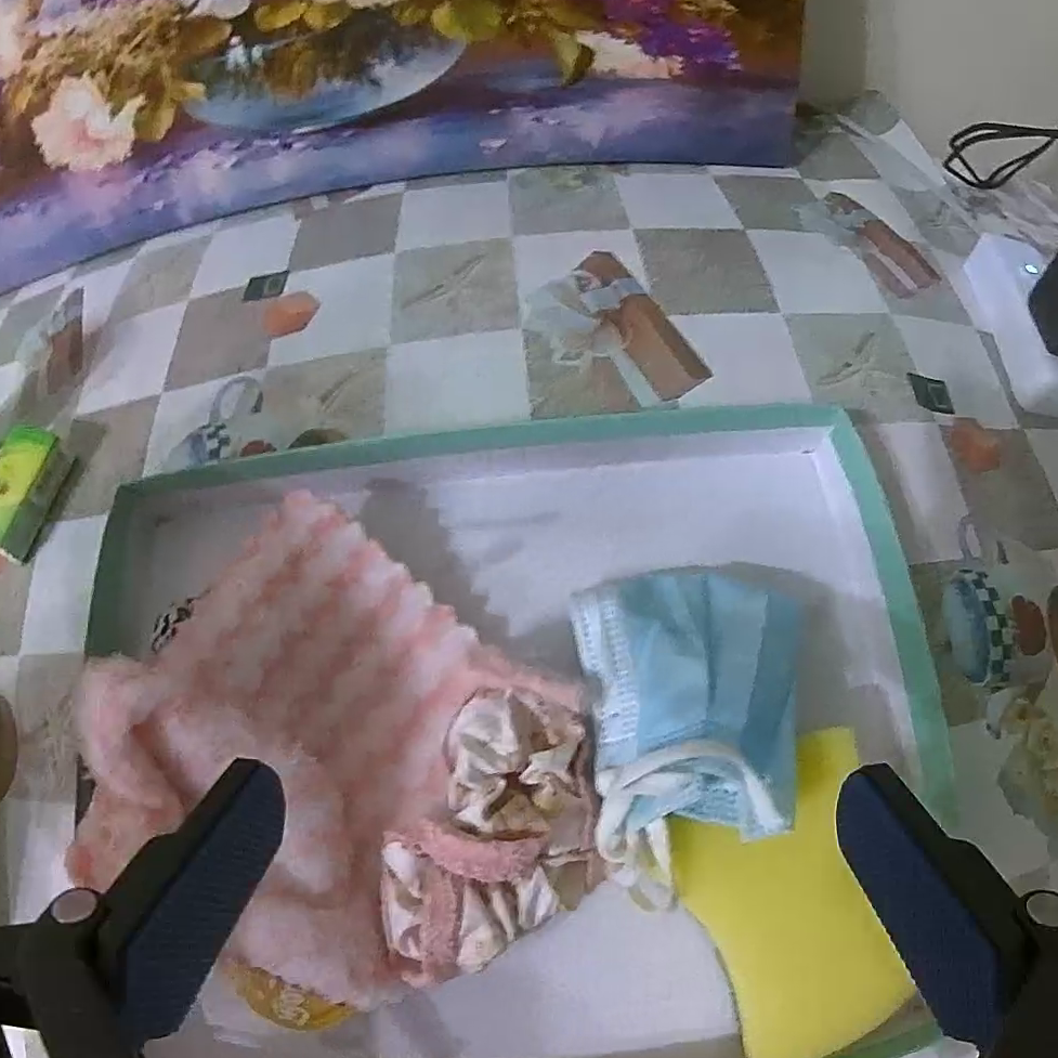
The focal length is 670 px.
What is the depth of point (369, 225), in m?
0.33
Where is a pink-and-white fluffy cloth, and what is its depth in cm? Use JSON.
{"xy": [316, 658], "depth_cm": 21.1}
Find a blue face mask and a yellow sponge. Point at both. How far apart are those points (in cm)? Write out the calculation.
Blue face mask: pixel (690, 654), depth ≈ 19.1 cm
Yellow sponge: pixel (815, 971), depth ≈ 15.9 cm
Offset in the image plane ≈ 10.1 cm
Depth offset = 19.1 - 15.9 = 3.2 cm
Total distance = √(offset in the image plane² + depth offset²) = √(10.1² + 3.2²) = 10.6 cm
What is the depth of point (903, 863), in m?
0.08
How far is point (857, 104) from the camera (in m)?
0.38
